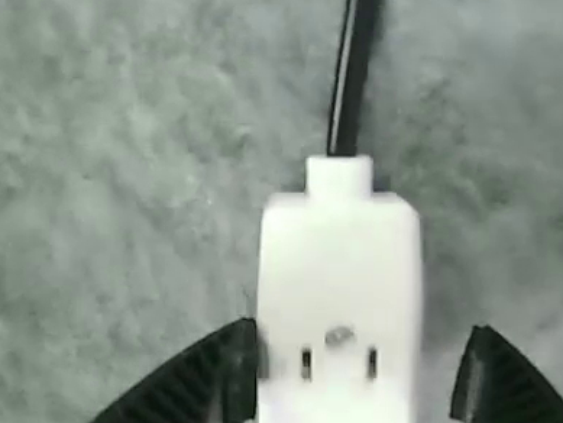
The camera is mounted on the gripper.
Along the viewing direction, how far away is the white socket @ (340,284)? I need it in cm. 11.5 centimeters.
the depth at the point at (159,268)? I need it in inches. 5.5 inches.
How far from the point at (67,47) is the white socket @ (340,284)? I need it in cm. 6.3 centimeters.
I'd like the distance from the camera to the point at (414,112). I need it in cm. 11.8 centimeters.
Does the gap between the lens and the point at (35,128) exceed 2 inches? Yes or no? Yes.
